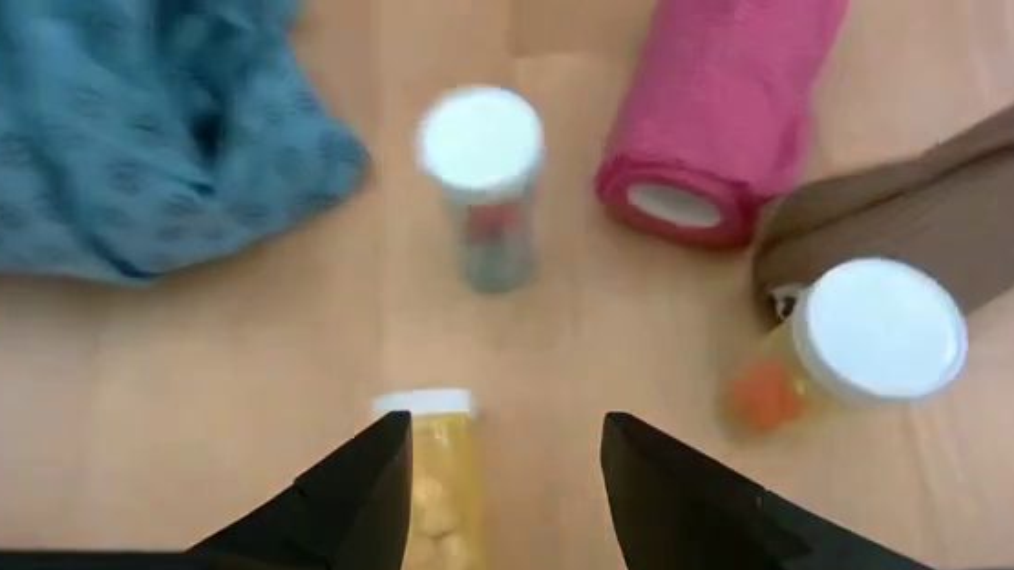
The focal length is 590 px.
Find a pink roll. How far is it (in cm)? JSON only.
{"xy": [707, 139], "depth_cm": 17.1}
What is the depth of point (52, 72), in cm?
14.2
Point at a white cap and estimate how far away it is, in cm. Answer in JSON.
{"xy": [877, 322], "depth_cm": 12.2}
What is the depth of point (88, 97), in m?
0.147
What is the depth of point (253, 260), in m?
0.220
